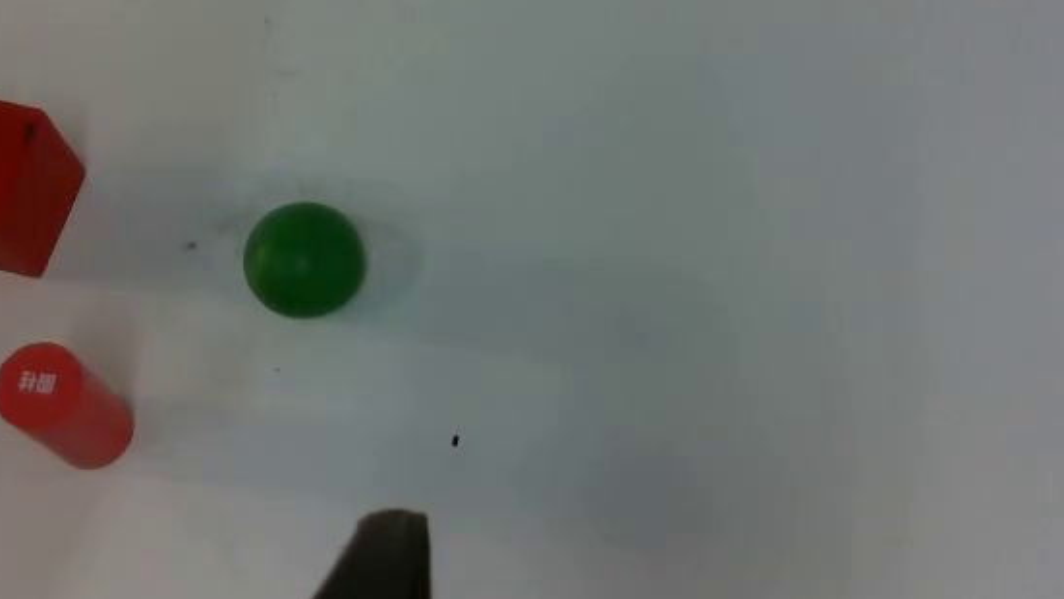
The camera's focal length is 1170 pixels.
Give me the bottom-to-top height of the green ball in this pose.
Approx. 40 mm

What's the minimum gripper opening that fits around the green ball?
Approx. 42 mm

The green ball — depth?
Approx. 420 mm

